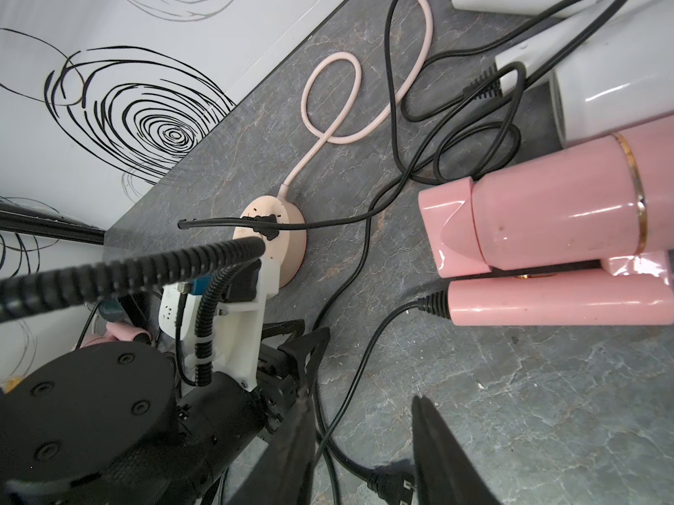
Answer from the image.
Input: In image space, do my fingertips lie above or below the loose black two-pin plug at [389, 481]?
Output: above
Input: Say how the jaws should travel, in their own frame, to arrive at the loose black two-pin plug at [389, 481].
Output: 0.021 m to the right, 0.177 m down, 0.068 m forward
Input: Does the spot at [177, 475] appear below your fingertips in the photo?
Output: yes
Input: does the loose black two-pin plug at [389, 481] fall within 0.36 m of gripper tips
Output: yes
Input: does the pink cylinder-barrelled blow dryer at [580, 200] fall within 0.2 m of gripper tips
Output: yes
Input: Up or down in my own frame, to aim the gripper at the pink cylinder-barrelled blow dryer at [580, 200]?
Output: up
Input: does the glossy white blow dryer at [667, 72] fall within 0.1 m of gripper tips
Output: no
